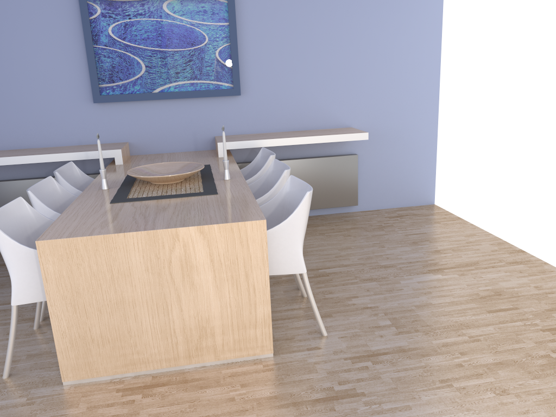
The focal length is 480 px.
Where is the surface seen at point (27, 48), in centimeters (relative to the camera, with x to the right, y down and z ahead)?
(-205, -131, 395)

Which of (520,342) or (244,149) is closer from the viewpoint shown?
(520,342)

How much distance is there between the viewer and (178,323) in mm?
2277

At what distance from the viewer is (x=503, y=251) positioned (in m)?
3.63

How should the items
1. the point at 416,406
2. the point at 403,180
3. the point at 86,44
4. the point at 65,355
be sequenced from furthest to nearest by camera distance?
the point at 403,180 → the point at 86,44 → the point at 65,355 → the point at 416,406

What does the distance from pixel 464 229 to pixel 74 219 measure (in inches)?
124

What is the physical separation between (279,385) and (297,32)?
3.17 m

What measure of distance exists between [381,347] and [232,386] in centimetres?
79

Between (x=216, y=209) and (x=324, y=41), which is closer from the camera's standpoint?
(x=216, y=209)

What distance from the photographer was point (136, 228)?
218cm

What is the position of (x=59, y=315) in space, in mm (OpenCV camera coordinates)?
(-984, 480, 2167)

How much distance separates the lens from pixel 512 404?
1.99 m

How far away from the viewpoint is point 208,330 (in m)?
2.31

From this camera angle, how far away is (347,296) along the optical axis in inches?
119

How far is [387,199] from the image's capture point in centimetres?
484

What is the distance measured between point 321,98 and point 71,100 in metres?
2.20

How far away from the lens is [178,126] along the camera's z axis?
4.31m

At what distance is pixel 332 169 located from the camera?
15.0ft

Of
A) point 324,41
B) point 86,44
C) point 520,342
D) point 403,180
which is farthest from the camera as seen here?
point 403,180

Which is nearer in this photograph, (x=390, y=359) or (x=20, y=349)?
(x=390, y=359)

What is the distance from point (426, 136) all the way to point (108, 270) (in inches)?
140

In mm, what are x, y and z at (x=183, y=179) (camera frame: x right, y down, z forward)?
(-617, -189, 3133)

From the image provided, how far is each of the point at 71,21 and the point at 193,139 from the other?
53.5 inches
